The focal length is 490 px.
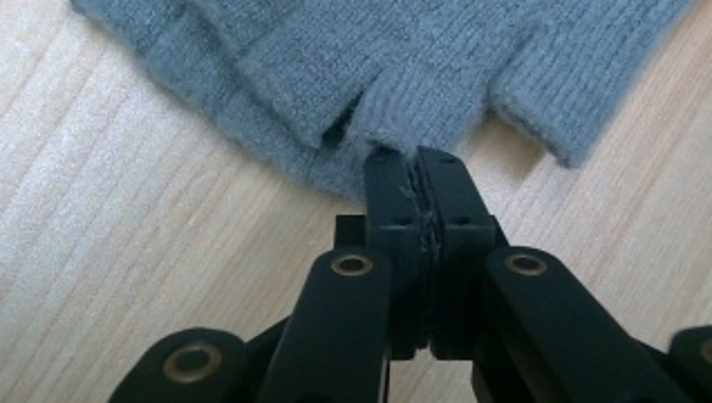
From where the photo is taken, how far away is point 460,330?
0.088 m

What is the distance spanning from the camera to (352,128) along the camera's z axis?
0.374ft

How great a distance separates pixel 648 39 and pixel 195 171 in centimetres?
11.4

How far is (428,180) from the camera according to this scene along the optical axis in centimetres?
9.5

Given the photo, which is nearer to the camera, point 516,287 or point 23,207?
point 516,287

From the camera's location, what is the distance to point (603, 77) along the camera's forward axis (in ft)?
0.366

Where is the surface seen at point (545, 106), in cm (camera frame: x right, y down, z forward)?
(4.4, -2.2, 11.2)

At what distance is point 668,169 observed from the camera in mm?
131

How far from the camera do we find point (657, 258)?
129 millimetres

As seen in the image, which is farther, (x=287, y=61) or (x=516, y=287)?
(x=287, y=61)

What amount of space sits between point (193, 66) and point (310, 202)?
1.65 inches

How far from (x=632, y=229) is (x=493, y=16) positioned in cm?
6.8

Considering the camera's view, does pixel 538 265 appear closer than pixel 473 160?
Yes

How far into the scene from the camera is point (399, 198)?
9.0cm

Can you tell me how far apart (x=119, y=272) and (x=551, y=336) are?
0.322 ft

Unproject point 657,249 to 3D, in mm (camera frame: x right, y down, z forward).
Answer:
(83, 13, 129)

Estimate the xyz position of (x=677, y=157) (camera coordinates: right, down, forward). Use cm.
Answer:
(9.0, -1.2, 13.1)

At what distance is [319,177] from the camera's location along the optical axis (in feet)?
0.378

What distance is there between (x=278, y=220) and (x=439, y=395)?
2.35 inches

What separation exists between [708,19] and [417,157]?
0.343 ft

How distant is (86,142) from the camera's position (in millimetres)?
118
